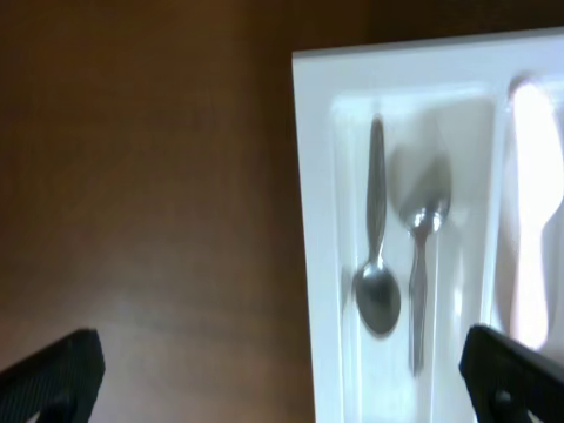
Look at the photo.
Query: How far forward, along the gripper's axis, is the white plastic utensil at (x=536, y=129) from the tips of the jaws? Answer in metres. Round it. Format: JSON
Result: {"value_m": 0.11}
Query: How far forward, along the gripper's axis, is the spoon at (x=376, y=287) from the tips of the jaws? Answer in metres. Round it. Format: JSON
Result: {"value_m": 0.13}
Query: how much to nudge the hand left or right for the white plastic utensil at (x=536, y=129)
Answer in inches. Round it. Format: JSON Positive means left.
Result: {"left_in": -5}
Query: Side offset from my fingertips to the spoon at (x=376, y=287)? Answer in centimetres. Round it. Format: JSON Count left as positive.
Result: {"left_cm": -6}
